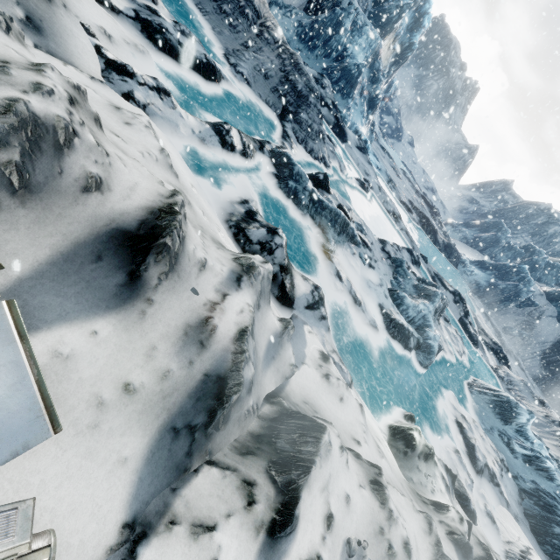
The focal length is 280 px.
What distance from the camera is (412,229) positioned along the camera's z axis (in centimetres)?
2388

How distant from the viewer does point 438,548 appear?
3266 mm

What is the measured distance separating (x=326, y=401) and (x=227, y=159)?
5500 millimetres

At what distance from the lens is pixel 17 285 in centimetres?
184

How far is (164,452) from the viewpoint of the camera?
2.05 meters

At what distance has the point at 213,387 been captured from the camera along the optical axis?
2.44m

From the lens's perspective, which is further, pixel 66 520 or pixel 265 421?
pixel 265 421

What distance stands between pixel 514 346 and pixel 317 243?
36043 mm

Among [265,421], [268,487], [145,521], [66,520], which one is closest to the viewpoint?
[66,520]

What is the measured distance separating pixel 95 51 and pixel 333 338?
6.81 meters

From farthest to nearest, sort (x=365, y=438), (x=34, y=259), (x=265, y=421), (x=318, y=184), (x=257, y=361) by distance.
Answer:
(x=318, y=184), (x=365, y=438), (x=257, y=361), (x=265, y=421), (x=34, y=259)

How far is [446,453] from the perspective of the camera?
7.17 metres

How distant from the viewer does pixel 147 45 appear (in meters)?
6.14

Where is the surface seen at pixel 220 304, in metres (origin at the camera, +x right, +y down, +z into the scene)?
(-0.61, 0.26, 2.87)

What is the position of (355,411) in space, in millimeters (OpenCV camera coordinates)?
(1158, 2015, 4285)

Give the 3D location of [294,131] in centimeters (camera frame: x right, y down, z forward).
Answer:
(55, -566, 1068)

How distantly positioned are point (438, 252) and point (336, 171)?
2071cm

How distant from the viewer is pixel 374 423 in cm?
544

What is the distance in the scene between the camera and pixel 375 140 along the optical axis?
33.0 meters

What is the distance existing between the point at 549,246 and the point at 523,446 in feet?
295

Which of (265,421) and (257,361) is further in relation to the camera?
(257,361)

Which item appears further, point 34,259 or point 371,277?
point 371,277

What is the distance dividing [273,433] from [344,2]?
28.9 meters
